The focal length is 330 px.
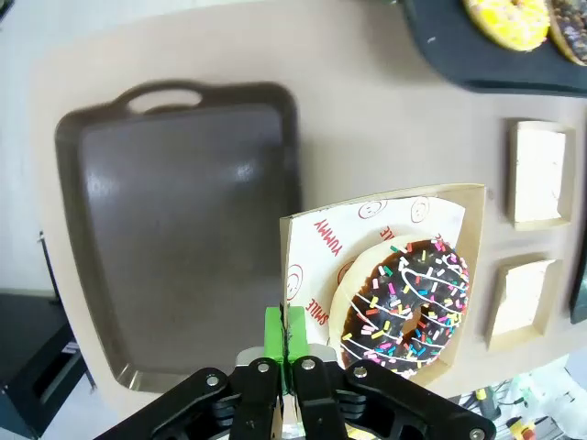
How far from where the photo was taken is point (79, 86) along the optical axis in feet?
1.059

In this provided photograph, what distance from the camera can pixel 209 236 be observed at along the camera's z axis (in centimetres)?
37.7

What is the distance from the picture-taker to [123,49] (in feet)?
1.043

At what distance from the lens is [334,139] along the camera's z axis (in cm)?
35.9

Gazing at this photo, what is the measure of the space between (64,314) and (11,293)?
504 millimetres

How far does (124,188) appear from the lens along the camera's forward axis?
0.357m

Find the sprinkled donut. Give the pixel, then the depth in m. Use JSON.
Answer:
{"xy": [442, 293], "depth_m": 0.163}

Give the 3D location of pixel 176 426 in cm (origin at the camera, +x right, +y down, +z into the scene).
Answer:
(-3.4, 5.9, 8.0)

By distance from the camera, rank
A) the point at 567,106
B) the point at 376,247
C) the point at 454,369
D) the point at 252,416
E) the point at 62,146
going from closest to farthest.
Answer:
the point at 252,416, the point at 376,247, the point at 62,146, the point at 567,106, the point at 454,369

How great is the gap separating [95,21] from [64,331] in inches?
46.02

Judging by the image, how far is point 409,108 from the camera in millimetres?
354

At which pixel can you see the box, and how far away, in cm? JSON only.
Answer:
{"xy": [316, 243], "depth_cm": 15.4}

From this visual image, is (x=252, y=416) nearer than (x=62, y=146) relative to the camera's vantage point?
Yes

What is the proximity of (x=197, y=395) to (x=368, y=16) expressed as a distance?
15.46 inches

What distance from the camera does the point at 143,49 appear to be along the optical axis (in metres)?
0.320

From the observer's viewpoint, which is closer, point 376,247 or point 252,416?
point 252,416

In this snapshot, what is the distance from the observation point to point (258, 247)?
15.05 inches

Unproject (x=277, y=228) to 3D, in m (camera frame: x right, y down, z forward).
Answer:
(-0.017, 0.005, 0.378)

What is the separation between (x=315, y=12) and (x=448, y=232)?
0.290m
